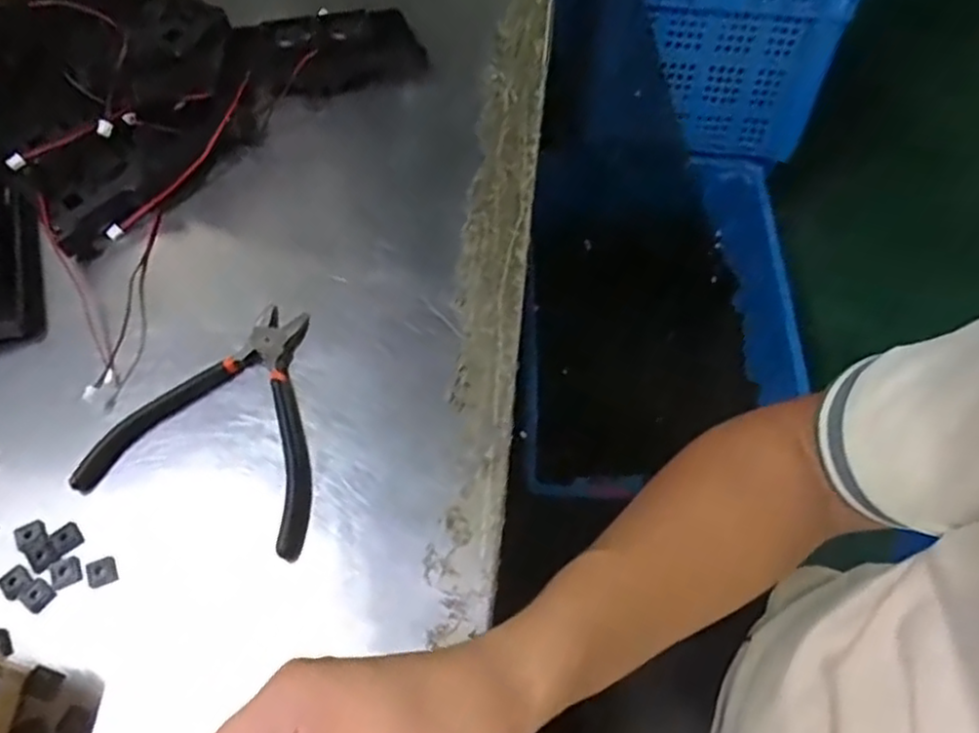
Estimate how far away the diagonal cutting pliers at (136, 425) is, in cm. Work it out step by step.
Opposite edges: (277, 307), (277, 553)
True span across the view ≈ 14.1 cm
Apparent span = 553 - 307 = 246 px
Focal length ≈ 700 px
Depth = focal length * true span / apparent span = 700 * 14.1 / 246 = 40.1 cm
